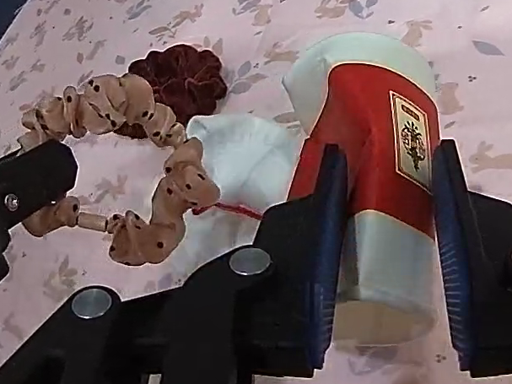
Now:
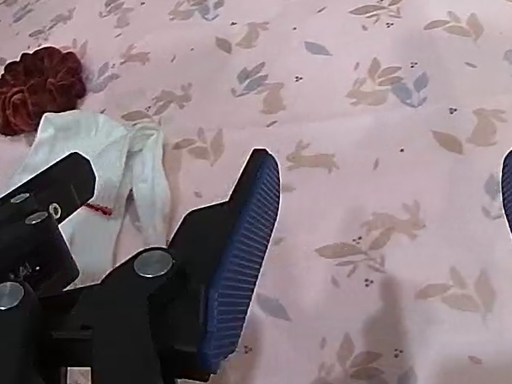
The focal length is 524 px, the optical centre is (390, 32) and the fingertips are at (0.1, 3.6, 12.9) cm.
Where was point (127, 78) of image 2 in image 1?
[275, 78]
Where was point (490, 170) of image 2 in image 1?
out of view
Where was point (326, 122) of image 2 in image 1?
[508, 122]
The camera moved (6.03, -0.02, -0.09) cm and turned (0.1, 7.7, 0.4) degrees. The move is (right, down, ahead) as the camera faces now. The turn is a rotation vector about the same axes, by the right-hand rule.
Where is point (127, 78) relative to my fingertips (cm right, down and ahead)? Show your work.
Match in image 1: (275, 78)
Lens distortion: too large to triangulate
Depth by eye ~ 32.1 cm
Right of the camera ~ -17.8 cm
Down from the camera ~ 3.1 cm
Offset = (right, down, depth) - fingertips = (-17.8, 3.1, 32.1) - (0.1, 3.6, 12.9) = (-17.9, -0.5, 19.2) cm
Between the fingers? no
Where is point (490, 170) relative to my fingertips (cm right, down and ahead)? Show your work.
Match in image 1: out of view, so can't triangulate
Depth by eye ~ 24.0 cm
Right of the camera ~ 4.7 cm
Down from the camera ~ 6.5 cm
Offset = (right, down, depth) - fingertips = (4.7, 6.5, 24.0) - (0.1, 3.6, 12.9) = (4.6, 2.9, 11.1) cm
Between the fingers? no
